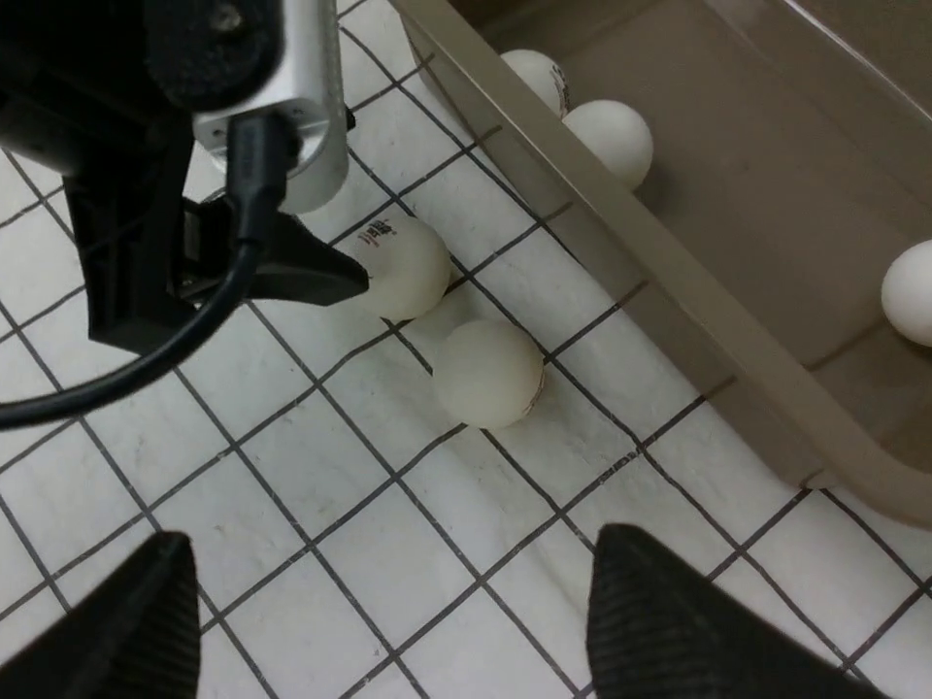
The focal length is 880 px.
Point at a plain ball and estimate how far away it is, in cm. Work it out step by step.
Pixel: (487, 362)
Opposite edges: (460, 421), (516, 327)
Size in the image = sqrt((516 - 460)^2 + (421 - 327)^2) = 109 px
Actual size: about 3.9 cm
Depth = focal length * actual size / size in the image = 880 * 3.9 / 109 = 31.5 cm
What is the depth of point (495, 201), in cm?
37.3
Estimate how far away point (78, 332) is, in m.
0.354
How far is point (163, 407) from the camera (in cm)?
33.9
